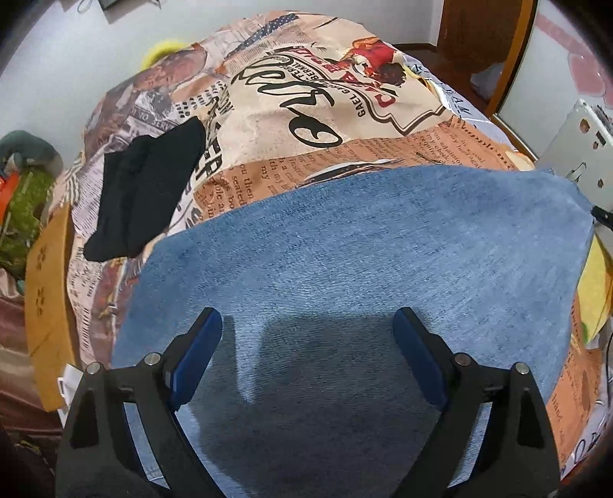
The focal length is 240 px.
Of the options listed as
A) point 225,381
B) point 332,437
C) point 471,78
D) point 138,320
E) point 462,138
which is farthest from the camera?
point 471,78

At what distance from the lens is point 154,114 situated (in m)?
0.37

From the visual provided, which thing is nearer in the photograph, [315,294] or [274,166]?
[315,294]

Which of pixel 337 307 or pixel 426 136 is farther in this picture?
pixel 426 136

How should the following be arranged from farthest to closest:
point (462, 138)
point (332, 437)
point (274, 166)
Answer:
point (462, 138) > point (274, 166) > point (332, 437)

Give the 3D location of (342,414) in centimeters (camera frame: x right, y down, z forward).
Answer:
(1.6, 7.9, 9.0)

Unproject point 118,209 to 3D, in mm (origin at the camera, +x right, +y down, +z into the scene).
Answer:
(-315, -62, 293)

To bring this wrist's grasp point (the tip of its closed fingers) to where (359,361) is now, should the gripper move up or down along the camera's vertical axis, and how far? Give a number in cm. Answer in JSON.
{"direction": "down", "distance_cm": 2.1}

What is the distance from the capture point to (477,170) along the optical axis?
0.17 m

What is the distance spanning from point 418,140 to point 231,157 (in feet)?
0.78

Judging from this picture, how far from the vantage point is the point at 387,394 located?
9.2 centimetres

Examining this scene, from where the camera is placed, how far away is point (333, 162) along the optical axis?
0.22m

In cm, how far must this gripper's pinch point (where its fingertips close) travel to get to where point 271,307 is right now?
2.0

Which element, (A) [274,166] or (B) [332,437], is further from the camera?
(A) [274,166]

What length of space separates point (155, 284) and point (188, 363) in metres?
0.11

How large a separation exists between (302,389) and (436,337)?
0.07 m

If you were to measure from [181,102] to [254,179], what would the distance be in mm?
370

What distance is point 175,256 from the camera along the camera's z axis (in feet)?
0.50

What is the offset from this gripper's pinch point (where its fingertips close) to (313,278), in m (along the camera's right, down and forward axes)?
(0.004, -0.017, 0.000)

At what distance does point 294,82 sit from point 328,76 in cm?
6.1

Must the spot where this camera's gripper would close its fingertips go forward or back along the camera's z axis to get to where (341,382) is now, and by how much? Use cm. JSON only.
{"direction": "back", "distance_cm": 3.1}

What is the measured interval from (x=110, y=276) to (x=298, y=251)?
1.068 ft

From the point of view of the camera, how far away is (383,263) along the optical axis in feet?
0.43

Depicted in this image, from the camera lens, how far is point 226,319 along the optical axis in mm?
128

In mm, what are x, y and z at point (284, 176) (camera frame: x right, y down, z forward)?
(-24, -70, 228)

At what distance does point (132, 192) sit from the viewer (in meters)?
0.32

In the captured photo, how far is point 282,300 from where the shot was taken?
0.13 m
